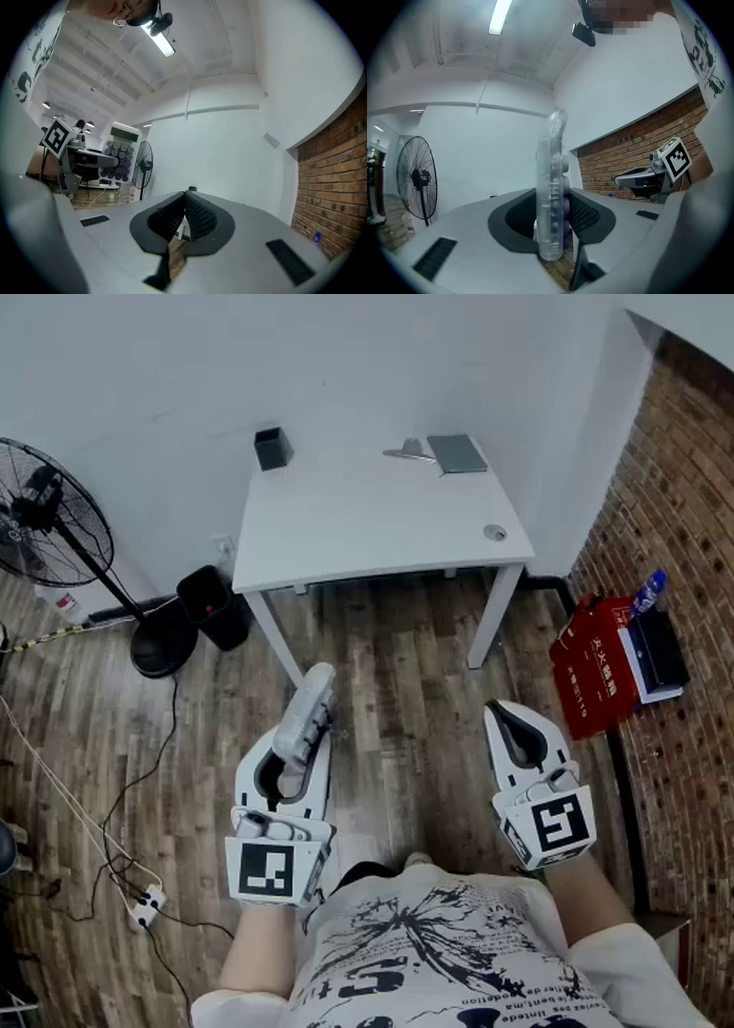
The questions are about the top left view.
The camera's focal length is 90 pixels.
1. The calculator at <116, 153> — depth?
About 7.4 inches.
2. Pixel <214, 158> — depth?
About 47.5 inches.
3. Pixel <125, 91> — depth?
About 112.6 inches.
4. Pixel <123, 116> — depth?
About 150.7 inches.
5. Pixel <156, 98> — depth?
About 98.8 inches.
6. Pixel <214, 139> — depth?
About 51.0 inches.
